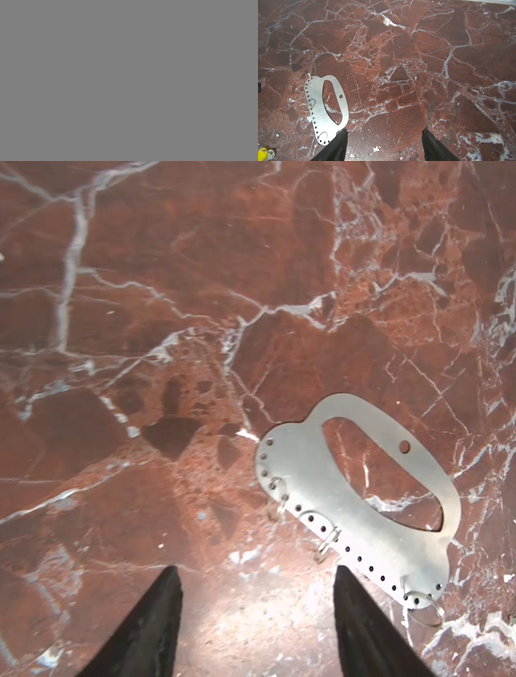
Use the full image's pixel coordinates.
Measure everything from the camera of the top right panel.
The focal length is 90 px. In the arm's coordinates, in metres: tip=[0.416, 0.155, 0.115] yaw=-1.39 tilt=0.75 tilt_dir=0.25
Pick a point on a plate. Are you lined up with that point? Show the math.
Plate: pixel (318, 100)
Going straight down, the gripper lands at: (385, 120)
Error right in the picture: about -0.156 m
Error up in the picture: about 0.041 m
Picture right, in the arm's axes = (cos(yaw), sin(yaw)) = (cos(-1.39), sin(-1.39)) = (0.180, -0.984)
Picture up, in the arm's axes = (-sin(yaw), cos(yaw)) = (0.984, 0.180)
Move = error right * picture right + error up * picture up = -0.156 * (0.180, -0.984) + 0.041 * (0.984, 0.180) = (0.012, 0.161) m
Goal = tip + move = (0.416, 0.155) + (0.012, 0.161) = (0.428, 0.316) m
Distance to move = sqrt(0.012^2 + 0.161^2) = 0.161 m
Lined up (within 0.02 m)? 0.161 >= 0.02, so no
